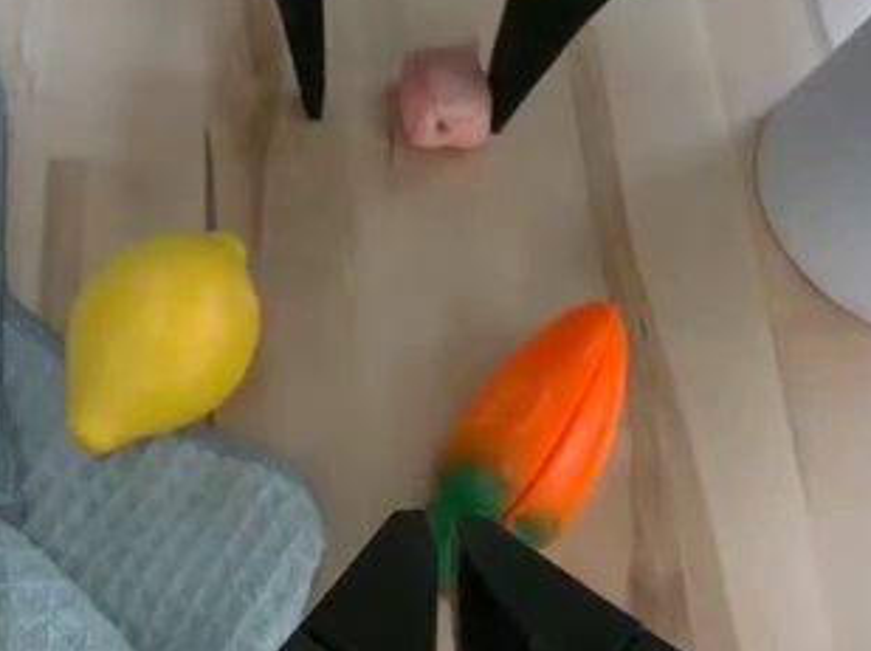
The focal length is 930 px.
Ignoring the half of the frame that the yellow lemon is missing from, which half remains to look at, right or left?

Left.

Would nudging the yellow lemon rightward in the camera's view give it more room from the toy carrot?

No.

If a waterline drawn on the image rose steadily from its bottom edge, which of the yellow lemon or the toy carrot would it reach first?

The toy carrot.

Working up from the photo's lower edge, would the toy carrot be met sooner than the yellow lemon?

Yes.

